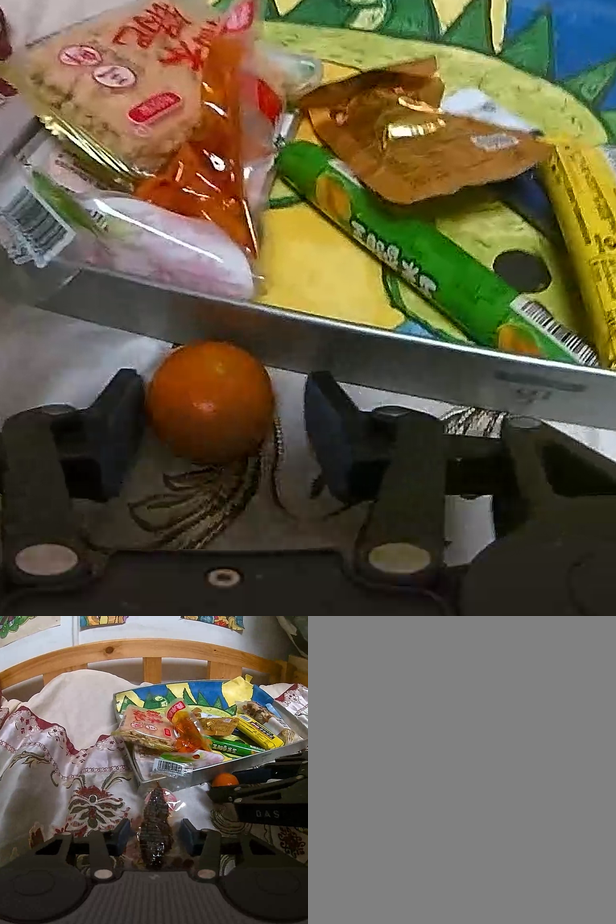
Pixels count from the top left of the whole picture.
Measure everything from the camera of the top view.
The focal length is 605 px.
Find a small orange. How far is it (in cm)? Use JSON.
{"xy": [210, 398], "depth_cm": 14.0}
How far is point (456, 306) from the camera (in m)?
0.16
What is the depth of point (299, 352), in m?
0.16
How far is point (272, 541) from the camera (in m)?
0.13
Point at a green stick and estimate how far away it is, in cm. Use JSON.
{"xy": [420, 250], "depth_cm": 17.4}
